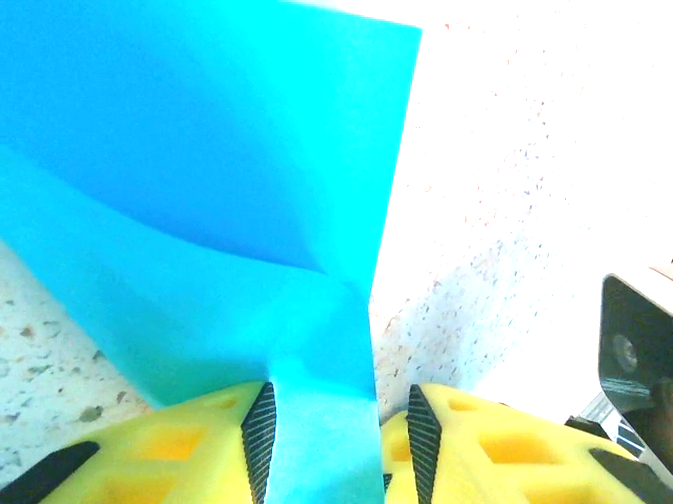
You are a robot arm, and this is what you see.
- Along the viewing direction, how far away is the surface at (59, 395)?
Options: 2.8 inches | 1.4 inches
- 2.8 inches
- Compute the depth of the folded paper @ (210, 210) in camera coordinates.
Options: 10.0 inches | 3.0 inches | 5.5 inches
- 3.0 inches
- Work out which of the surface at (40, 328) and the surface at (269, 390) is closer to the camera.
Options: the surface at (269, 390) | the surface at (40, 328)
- the surface at (40, 328)
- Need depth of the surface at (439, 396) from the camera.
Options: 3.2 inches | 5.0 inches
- 3.2 inches
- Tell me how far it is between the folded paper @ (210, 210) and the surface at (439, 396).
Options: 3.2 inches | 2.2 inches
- 2.2 inches
